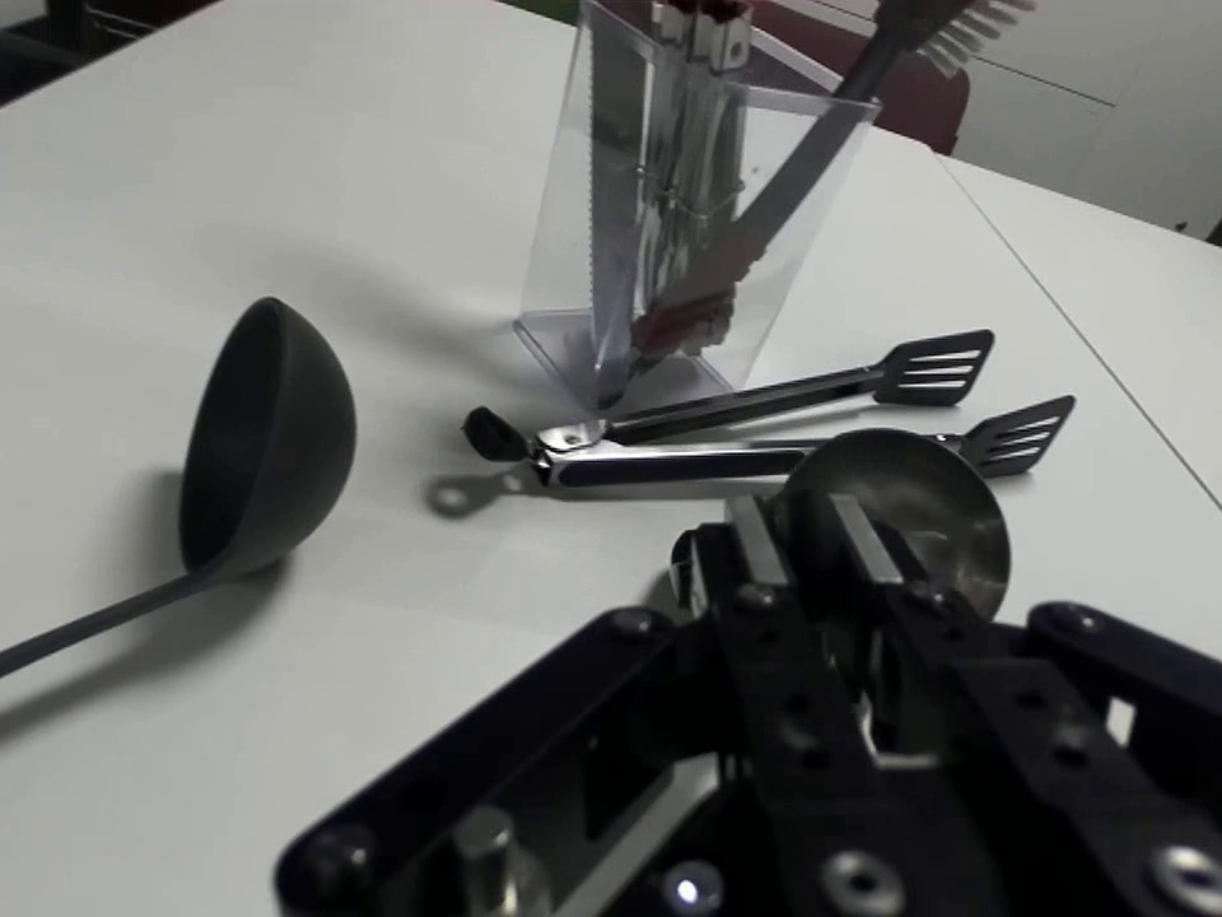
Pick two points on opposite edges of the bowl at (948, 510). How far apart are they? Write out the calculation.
Physical span ≈ 7.9 cm
Edge pixels: (817, 449), (1010, 557)
Apparent span = sqrt((1010 - 817)^2 + (557 - 449)^2) = 221 px
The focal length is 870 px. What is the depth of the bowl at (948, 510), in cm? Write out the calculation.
Distance = focal length * physical span / apparent span = 870 * 7.9 / 221 = 31.1 cm
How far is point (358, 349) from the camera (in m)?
0.401
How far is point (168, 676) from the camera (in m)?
0.248
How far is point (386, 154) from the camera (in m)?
0.584
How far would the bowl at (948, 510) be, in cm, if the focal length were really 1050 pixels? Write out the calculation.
Distance = focal length * physical span / apparent span = 1050 * 7.9 / 221 = 37.5 cm
